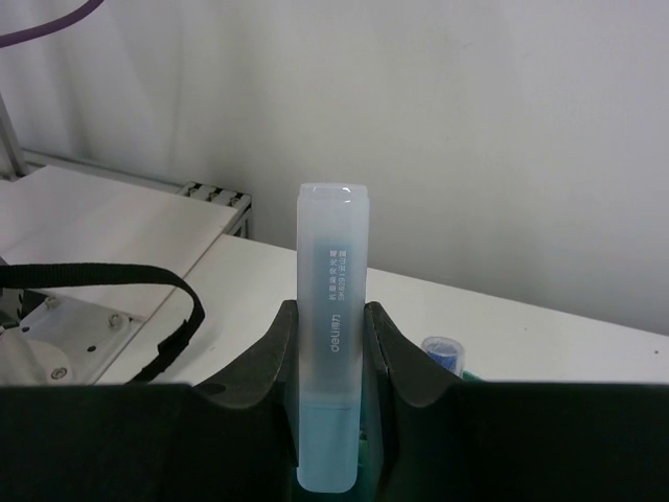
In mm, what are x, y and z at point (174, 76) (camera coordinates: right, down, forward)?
(-208, -222, 506)

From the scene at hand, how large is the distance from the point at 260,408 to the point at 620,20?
476mm

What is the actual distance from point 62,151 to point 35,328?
15.43 inches

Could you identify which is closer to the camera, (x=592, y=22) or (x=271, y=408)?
(x=271, y=408)

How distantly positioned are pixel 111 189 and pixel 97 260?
147 millimetres

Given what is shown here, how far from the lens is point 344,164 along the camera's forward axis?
515 mm

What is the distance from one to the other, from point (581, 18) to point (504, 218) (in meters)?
0.215

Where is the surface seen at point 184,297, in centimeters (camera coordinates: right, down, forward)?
(-15.2, 4.0, 39.5)

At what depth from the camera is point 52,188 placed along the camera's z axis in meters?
0.504

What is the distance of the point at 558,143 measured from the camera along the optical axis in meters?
0.443

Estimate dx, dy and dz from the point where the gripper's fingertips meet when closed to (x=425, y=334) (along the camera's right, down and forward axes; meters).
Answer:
(0.083, 0.054, 0.247)

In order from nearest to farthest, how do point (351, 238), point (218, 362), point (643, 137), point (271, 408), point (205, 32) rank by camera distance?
point (271, 408)
point (351, 238)
point (218, 362)
point (643, 137)
point (205, 32)

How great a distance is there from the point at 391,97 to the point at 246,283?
0.259 meters

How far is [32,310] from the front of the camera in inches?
13.43

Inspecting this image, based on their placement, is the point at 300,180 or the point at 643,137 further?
the point at 300,180

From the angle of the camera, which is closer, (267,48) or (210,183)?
(267,48)

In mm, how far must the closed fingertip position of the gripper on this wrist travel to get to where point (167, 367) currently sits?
201

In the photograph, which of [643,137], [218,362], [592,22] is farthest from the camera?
[643,137]

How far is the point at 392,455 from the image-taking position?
2.95 inches

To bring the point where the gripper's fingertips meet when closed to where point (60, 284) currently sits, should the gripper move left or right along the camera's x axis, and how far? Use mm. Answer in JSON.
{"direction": "left", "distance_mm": 152}

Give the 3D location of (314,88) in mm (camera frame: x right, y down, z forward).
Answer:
(-32, -193, 473)

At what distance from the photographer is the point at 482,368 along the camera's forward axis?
370mm

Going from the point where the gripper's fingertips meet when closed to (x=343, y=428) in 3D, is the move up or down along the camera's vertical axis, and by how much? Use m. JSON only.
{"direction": "down", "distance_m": 0.037}

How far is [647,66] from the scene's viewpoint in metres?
0.388

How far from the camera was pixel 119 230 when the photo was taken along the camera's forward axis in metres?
0.455

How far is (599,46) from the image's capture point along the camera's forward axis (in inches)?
15.31

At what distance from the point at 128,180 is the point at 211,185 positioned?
11.2 centimetres
